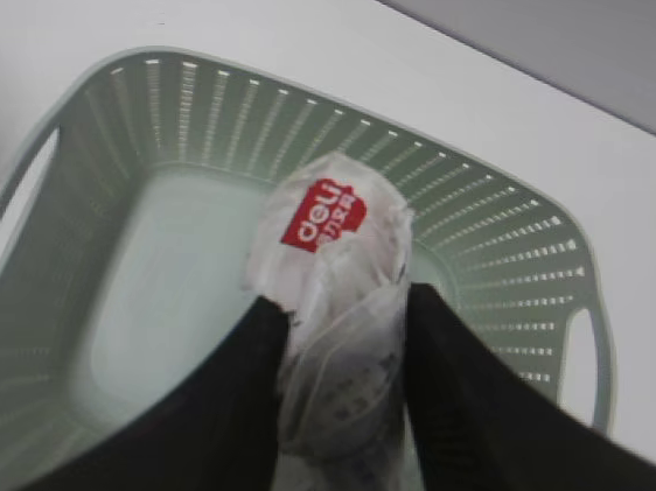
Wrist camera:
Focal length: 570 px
Should the end effector go left or right so it's aligned with the pale green basket near column 200, row 100? Tell me briefly.
=> Left, I think.
How far is the pale green basket near column 200, row 100 beyond where the jaws currently end, along the gripper axis? Tell me briefly.
=> Roughly 11.7 cm.
From what the wrist cam shows, up or down to be dead-on the pale green basket near column 200, row 100? Tell me briefly.
=> Up.
Would you say the crumpled waste paper near column 333, row 247 is less than 5.4 cm from the gripper's fingertips? (Y/N)
=> Y.
